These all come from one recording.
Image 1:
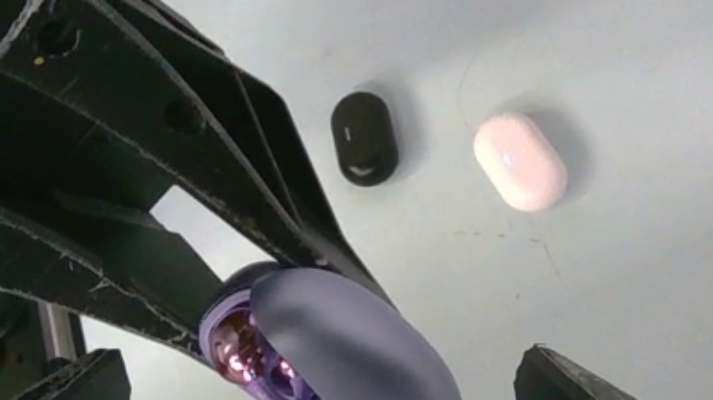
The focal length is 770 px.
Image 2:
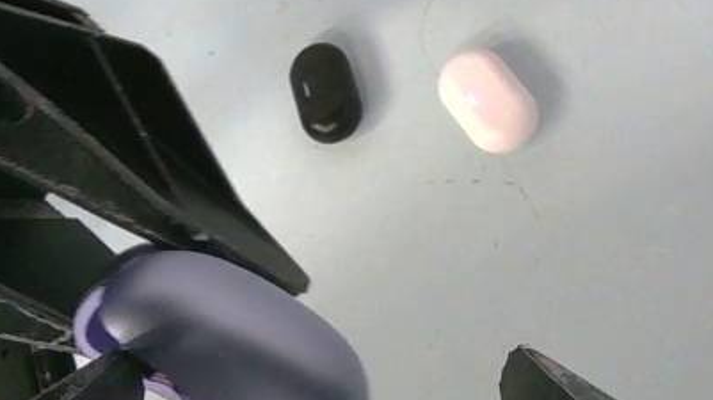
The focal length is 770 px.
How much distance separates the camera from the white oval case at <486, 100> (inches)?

About 16.4 inches.

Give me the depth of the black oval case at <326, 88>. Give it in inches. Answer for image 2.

Estimated at 18.2 inches.

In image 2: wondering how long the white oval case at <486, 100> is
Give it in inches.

close to 2.5 inches

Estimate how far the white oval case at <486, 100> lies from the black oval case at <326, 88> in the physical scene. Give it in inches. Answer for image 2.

~3.9 inches

